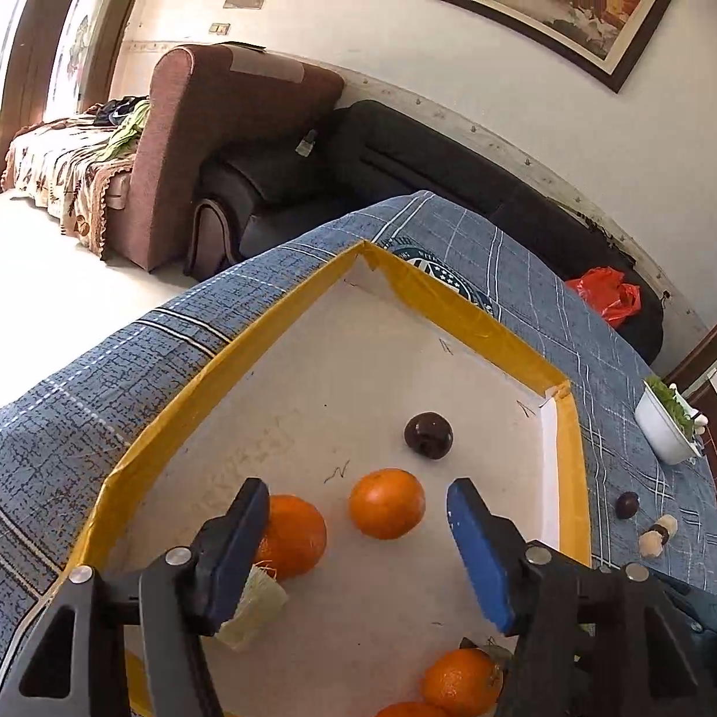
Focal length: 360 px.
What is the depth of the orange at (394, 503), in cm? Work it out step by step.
Real size ≈ 3.3 cm
Endpoints: (349, 507), (424, 501)
Apparent size = √((424 − 349)² + (507 − 501)²) = 75 px
Depth = focal length × real size / apparent size = 360 × 3.3 / 75 = 15.8 cm
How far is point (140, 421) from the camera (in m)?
0.147
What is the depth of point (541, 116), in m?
1.116
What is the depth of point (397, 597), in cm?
15.3
